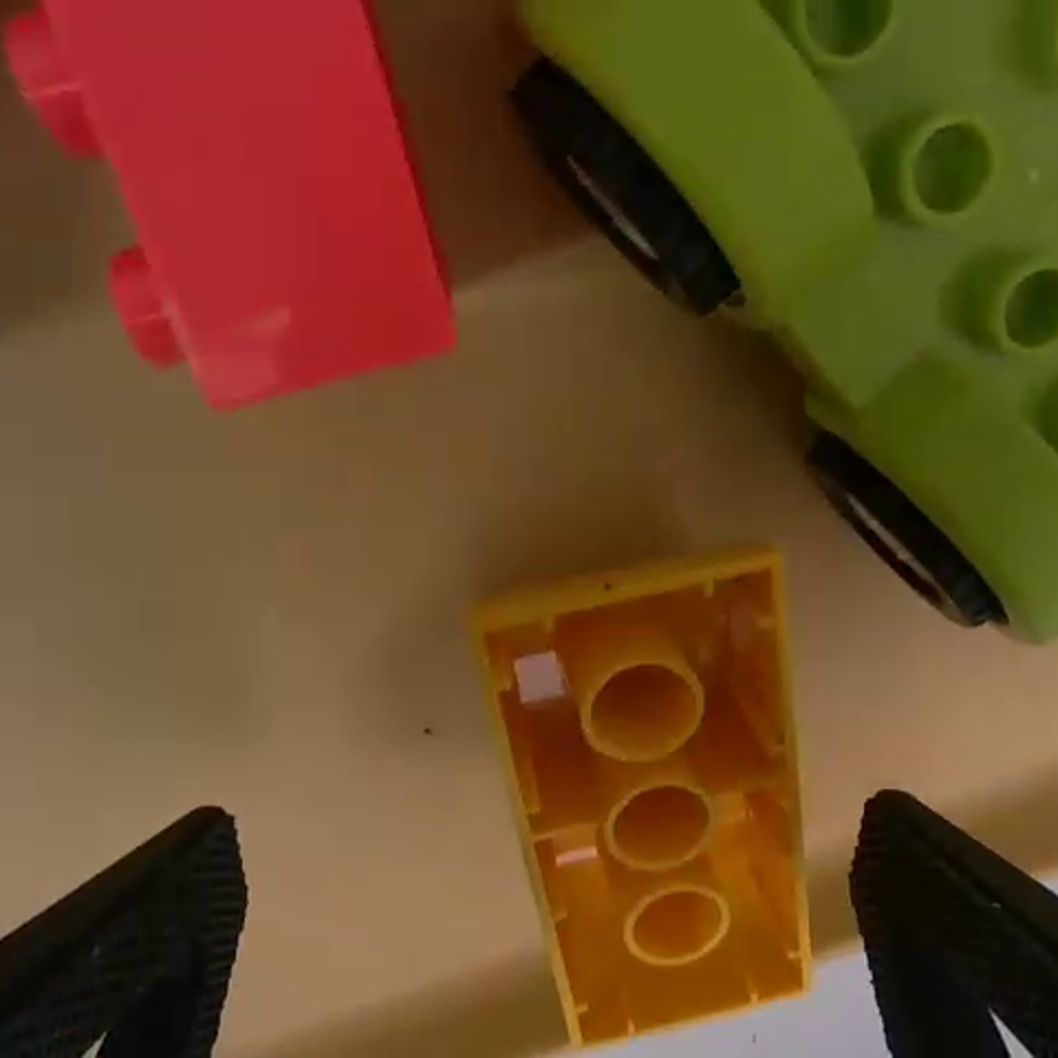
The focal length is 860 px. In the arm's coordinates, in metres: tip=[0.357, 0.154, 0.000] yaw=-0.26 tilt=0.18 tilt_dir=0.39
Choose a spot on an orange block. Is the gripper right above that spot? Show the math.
Orange block: at (660, 818)
Going straight down, the gripper lands at: (547, 837)
Error right in the image ≈ 0.014 m
Error up in the image ≈ -0.002 m
Image right, in the arm's axes = (cos(yaw), sin(yaw)) = (cos(-0.26), sin(-0.26)) = (0.966, -0.257)
Image up, in the arm's axes = (-sin(yaw), cos(yaw)) = (0.257, 0.966)
Move = error right * image right + error up * image up = 0.014 * (0.966, -0.257) + (-0.002) * (0.257, 0.966) = (0.013, -0.006) m
Target = tip + move = (0.357, 0.154) + (0.013, -0.006) = (0.370, 0.148) m
Distance to move = sqrt(0.013^2 + (-0.006)^2) = 0.014 m
Lined up (within 0.02 m)? 0.014 < 0.02, so yes
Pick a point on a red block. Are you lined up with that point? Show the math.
Red block: at (274, 186)
Going straight down, the gripper lands at: (547, 837)
Error right in the image ≈ -0.020 m
Error up in the image ≈ 0.068 m
Image right, in the arm's axes = (cos(yaw), sin(yaw)) = (cos(-0.26), sin(-0.26)) = (0.966, -0.257)
Image up, in the arm's axes = (-sin(yaw), cos(yaw)) = (0.257, 0.966)
Move = error right * image right + error up * image up = -0.020 * (0.966, -0.257) + 0.068 * (0.257, 0.966) = (-0.002, 0.071) m
Target = tip + move = (0.357, 0.154) + (-0.002, 0.071) = (0.355, 0.225) m
Distance to move = sqrt((-0.002)^2 + 0.071^2) = 0.071 m
Lined up (within 0.02 m)? 0.071 >= 0.02, so no
